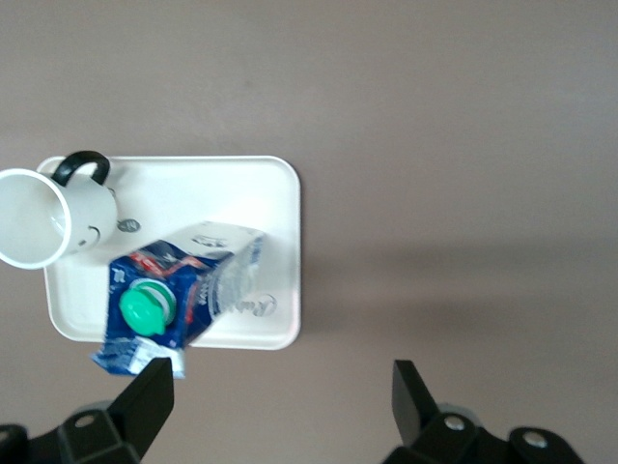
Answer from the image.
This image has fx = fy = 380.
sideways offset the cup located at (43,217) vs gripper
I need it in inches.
11.3 inches to the left

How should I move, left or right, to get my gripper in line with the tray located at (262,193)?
Left

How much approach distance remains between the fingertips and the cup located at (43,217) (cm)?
26.3 centimeters

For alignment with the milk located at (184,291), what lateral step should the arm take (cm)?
7.1 centimeters to the left

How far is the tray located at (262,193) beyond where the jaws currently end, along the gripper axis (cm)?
26.2 centimeters

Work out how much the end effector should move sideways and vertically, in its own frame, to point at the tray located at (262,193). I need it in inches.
1.6 inches to the left, 2.9 inches up

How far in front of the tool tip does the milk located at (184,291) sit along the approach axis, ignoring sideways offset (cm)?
8.2 centimeters

